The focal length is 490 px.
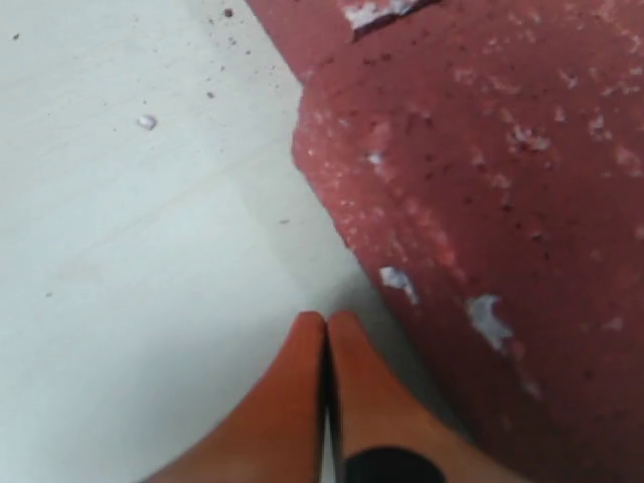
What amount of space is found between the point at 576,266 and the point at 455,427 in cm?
6.4

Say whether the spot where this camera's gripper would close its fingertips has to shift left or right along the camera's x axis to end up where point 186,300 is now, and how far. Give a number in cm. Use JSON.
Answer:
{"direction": "left", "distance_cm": 3.8}

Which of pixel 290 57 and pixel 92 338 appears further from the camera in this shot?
pixel 290 57

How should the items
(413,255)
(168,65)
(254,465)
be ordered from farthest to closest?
1. (168,65)
2. (413,255)
3. (254,465)

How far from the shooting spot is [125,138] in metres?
0.145

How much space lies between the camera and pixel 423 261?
0.105m

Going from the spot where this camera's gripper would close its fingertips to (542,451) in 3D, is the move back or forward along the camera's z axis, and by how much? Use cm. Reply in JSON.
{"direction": "back", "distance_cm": 2.0}

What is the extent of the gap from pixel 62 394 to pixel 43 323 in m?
0.019

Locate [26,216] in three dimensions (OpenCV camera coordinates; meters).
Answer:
(-0.080, -0.001, 0.135)

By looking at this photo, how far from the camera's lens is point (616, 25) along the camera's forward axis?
4.58 inches

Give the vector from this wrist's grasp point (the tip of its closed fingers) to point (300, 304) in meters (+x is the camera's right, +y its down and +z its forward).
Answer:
(-0.007, -0.008, 0.020)

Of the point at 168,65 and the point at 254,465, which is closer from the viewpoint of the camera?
the point at 254,465

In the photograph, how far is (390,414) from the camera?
0.074 m

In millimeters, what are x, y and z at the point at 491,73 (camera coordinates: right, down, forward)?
(37, -31, 108)

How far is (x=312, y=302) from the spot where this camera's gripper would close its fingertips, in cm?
2.3

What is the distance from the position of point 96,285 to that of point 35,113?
54 mm

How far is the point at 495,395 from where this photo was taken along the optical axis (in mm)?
106

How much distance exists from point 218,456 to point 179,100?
0.373ft

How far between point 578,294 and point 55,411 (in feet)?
0.404

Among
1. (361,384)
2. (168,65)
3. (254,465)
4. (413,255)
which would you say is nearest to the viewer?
(254,465)

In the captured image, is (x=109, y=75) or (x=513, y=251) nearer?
(x=513, y=251)

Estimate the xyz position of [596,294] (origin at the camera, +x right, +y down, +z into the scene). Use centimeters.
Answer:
(5.3, 1.4, 9.6)

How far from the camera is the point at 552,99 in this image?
0.108 metres

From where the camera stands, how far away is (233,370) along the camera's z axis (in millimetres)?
133

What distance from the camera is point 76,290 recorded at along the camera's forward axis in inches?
5.21

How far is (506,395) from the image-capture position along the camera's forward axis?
0.334 feet
